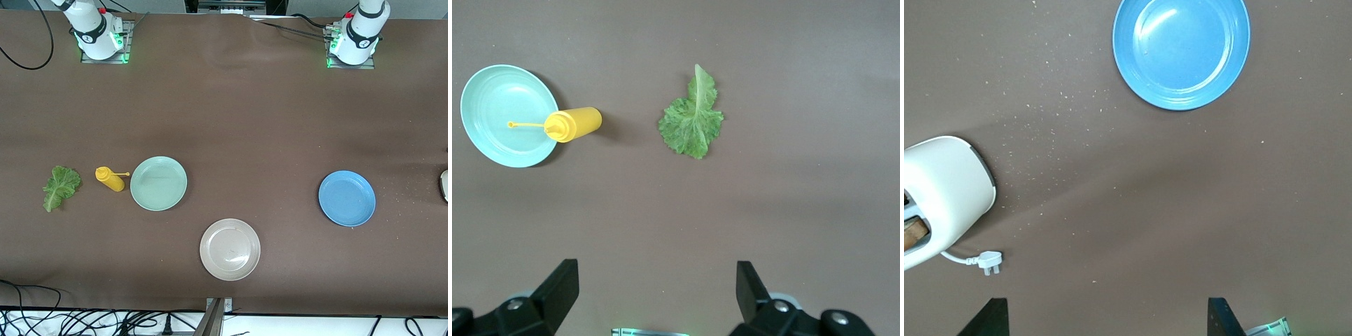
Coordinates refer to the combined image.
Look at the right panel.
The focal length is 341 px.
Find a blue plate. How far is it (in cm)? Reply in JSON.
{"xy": [1180, 34], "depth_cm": 49.9}
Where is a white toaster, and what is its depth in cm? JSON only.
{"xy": [944, 183], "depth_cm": 40.2}
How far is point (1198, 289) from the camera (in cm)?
63.5
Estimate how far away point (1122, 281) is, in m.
0.619
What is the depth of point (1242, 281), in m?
0.638
